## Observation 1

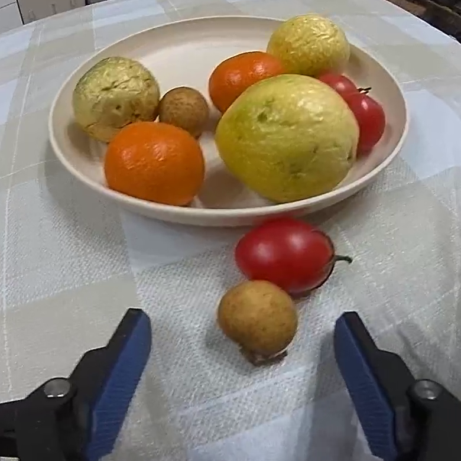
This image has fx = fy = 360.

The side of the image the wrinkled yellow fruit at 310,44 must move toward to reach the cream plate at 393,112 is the right.
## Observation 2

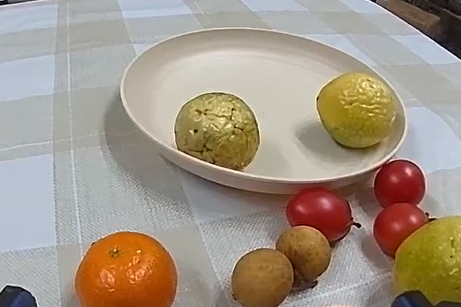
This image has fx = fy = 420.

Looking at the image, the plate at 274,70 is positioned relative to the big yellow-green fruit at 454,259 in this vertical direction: up.
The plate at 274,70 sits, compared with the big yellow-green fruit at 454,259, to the left in the photo.
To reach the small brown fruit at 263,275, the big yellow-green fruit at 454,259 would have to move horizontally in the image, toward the left.
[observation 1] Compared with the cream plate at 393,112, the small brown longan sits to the left in the photo.
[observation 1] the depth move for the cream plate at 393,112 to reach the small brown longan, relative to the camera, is closer
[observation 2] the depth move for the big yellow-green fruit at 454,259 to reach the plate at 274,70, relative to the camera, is farther
